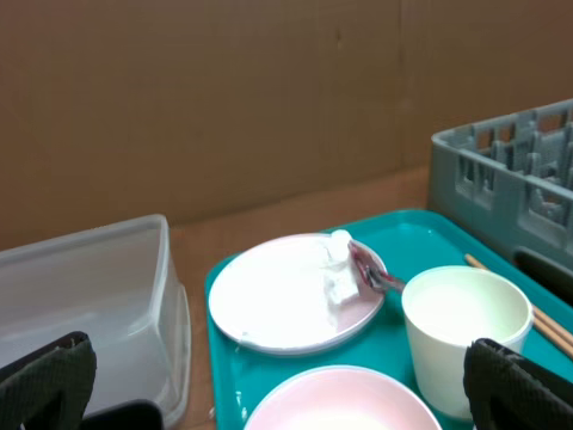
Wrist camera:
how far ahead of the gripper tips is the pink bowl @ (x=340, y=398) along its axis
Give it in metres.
Around 0.116m forward.

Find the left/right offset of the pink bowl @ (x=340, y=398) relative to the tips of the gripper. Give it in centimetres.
4.2cm to the right to line up with the pink bowl @ (x=340, y=398).

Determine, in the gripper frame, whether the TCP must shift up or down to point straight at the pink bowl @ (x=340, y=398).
For pointing at the pink bowl @ (x=340, y=398), the required vertical shift in the gripper's own frame is down.

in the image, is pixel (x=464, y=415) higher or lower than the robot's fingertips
In the image, pixel (x=464, y=415) appears lower than the robot's fingertips.

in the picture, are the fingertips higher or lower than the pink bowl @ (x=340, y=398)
The fingertips are higher in the picture.

